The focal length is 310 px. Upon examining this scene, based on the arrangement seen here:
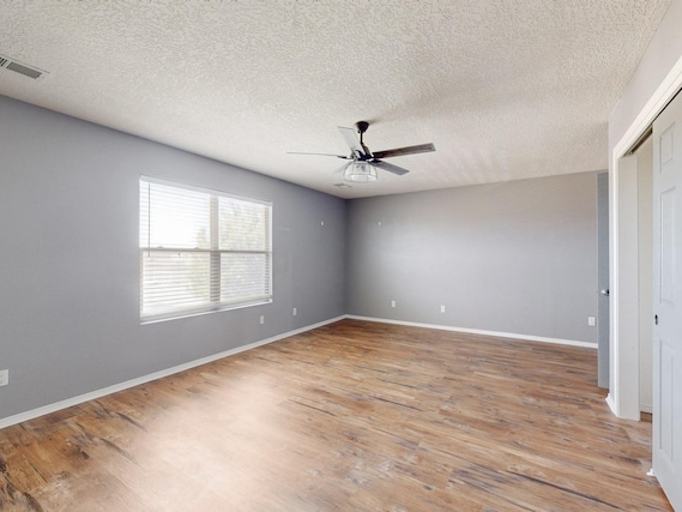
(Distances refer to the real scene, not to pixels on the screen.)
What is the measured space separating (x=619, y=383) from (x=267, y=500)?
2.74 m

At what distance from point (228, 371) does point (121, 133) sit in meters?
2.76

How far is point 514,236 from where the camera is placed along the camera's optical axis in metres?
4.94

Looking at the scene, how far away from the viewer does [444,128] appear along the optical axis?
9.81 ft

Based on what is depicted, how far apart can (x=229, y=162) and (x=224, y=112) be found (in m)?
1.50

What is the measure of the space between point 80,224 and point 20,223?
0.39m

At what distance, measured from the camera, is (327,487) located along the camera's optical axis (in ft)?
5.71

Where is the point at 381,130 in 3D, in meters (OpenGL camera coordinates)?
(0.41, 1.25, -3.02)

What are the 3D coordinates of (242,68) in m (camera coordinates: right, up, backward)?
(-0.65, 1.25, -2.05)

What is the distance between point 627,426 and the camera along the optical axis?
2.30 meters

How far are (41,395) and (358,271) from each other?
4.95 meters

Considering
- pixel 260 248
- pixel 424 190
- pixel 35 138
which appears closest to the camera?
pixel 35 138

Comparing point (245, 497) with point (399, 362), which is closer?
point (245, 497)

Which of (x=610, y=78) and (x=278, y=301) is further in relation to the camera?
(x=278, y=301)

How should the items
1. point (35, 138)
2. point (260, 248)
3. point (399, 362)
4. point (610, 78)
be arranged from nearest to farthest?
point (610, 78) < point (35, 138) < point (399, 362) < point (260, 248)

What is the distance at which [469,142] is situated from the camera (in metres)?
3.32

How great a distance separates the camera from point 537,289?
15.7 feet

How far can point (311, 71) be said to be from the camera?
6.78 feet

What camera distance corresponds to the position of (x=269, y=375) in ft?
11.3

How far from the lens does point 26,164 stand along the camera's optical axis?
2.54 meters

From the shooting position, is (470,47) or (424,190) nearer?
(470,47)

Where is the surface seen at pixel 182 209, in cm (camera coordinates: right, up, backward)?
(-189, 56, -371)

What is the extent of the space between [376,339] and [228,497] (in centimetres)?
346
